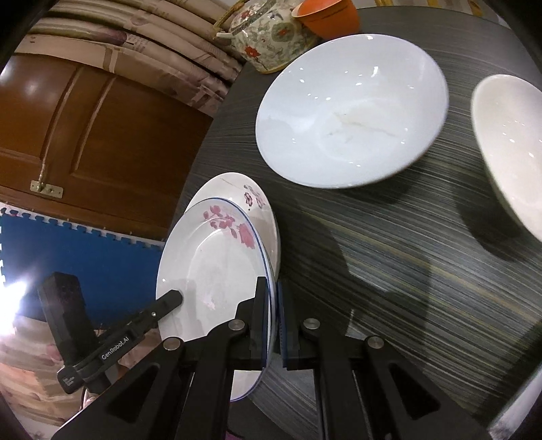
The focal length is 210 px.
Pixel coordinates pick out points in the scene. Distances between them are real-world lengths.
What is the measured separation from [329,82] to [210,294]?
0.225 meters

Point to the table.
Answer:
[407, 271]

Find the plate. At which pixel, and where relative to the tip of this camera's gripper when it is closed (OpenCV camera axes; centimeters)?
(210, 267), offset (-5.6, -0.1, 5.5)

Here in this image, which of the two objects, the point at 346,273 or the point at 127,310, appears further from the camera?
the point at 127,310

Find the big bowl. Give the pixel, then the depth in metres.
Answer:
(352, 112), 0.153 metres

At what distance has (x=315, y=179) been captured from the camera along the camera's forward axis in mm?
118

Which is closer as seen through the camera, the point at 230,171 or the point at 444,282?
the point at 444,282

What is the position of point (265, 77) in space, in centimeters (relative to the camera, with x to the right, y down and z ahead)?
(-0.8, -25.0, 27.8)

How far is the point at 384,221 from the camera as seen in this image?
0.137 meters

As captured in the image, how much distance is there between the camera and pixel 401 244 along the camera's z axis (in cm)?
12.5

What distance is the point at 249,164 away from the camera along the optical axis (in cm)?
25.0

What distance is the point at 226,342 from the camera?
67 mm

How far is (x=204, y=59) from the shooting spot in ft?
1.628

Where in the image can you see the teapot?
(268, 37)

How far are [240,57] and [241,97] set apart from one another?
0.493 m

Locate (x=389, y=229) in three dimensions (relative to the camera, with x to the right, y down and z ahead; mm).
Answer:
(86, 0, 133)

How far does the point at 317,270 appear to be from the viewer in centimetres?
16.5

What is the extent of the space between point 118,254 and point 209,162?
75.6cm

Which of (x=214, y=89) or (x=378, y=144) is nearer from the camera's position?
(x=378, y=144)

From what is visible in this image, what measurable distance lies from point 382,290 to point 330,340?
84 millimetres

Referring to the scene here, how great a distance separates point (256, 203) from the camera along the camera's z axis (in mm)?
201
